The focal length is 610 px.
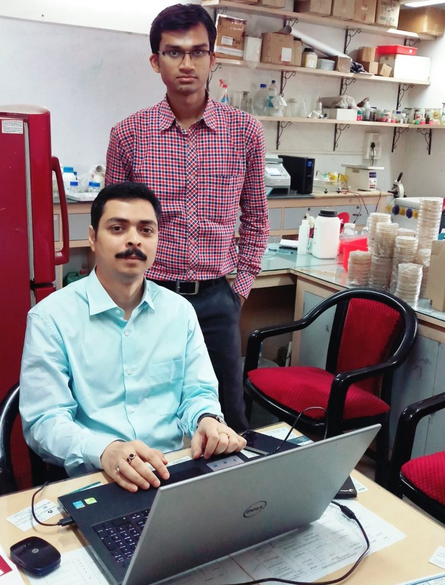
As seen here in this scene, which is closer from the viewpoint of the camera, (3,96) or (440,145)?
(3,96)

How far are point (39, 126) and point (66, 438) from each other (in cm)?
116

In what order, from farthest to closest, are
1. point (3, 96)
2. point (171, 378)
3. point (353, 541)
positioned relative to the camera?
point (3, 96) → point (171, 378) → point (353, 541)

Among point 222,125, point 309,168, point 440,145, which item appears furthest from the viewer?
point 440,145

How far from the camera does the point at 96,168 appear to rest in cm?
444

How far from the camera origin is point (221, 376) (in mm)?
2270

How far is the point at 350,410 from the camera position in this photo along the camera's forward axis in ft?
7.34

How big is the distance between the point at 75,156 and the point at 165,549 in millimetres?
4084

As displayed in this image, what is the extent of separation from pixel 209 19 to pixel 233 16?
3.18m

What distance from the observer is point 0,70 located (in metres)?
4.08

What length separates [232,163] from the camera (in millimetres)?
2197

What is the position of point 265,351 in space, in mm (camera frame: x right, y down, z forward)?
(241, 335, 3436)

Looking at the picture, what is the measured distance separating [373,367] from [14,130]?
1458mm

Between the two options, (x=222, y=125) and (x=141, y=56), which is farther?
(x=141, y=56)

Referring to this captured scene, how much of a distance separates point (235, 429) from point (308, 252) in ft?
4.09

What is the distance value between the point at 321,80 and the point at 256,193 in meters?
3.84

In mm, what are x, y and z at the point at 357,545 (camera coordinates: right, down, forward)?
(231, 434, 1042)

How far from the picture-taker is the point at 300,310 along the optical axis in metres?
2.91

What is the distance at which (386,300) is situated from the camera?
235 cm

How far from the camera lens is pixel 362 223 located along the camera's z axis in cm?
571

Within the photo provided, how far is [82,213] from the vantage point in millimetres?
4004

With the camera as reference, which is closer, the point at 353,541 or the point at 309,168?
the point at 353,541

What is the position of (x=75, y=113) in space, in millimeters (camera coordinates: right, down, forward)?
(-1084, -1319, 4473)
